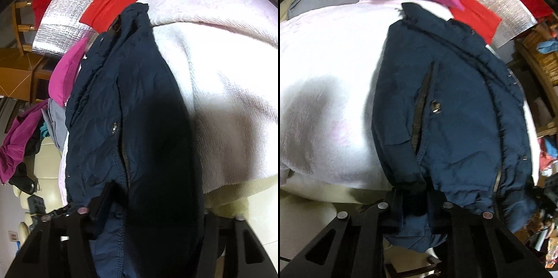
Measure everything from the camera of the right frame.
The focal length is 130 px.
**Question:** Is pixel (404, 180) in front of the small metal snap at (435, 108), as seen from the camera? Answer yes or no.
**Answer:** yes

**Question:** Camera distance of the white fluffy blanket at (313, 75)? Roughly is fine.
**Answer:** roughly 14 centimetres

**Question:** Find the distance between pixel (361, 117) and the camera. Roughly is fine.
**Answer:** roughly 17 centimetres

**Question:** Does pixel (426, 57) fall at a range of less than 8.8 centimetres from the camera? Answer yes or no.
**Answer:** no

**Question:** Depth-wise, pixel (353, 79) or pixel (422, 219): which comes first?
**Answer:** pixel (422, 219)

